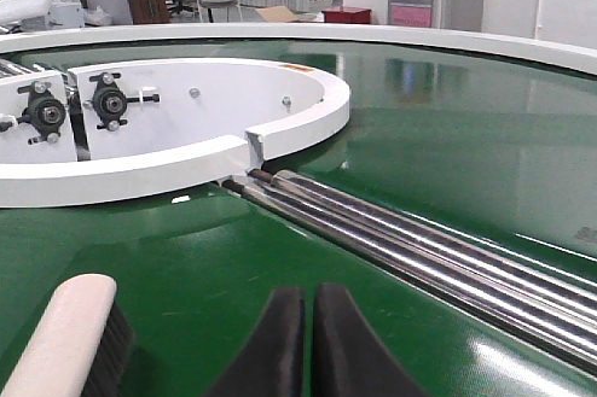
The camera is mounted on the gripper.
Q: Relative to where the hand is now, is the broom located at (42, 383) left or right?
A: left
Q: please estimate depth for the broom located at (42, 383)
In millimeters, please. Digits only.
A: 278
